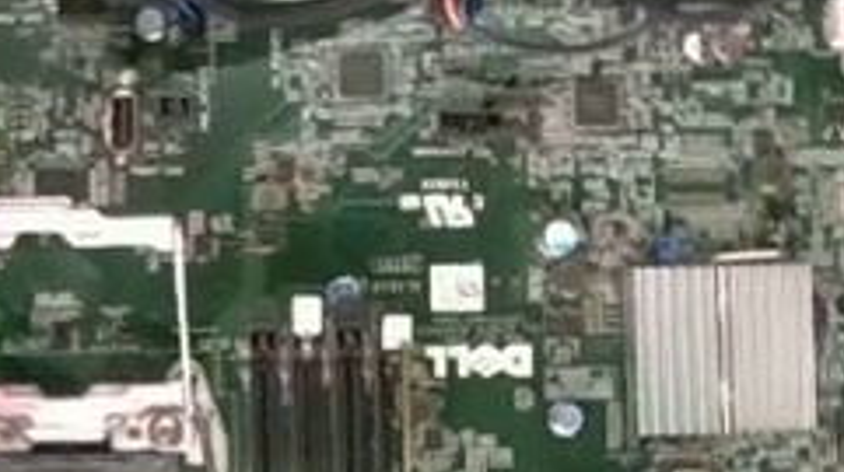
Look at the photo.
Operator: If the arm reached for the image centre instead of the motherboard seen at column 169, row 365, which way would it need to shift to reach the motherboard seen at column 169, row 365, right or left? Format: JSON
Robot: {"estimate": "left"}
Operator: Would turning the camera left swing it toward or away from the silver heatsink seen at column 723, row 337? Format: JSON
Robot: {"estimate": "away from"}
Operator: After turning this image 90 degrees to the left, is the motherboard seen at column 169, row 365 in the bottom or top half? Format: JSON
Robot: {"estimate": "bottom"}
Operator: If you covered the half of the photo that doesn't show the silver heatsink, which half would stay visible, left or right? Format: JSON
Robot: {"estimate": "right"}
